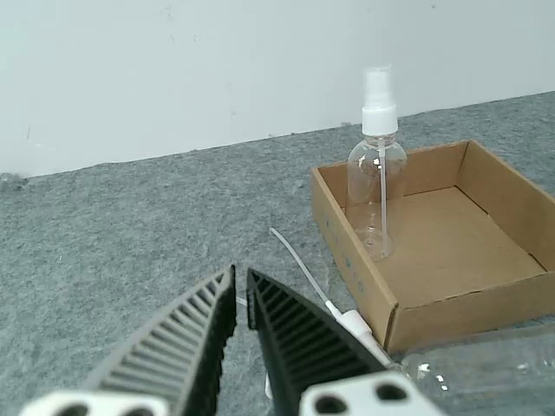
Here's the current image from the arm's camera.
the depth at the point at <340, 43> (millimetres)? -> 463 mm
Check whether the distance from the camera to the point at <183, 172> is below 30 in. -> yes
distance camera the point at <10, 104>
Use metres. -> 0.430 m
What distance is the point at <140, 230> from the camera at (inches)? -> 14.0 in
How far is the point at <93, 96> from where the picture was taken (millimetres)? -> 433 mm
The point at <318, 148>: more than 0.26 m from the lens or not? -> yes
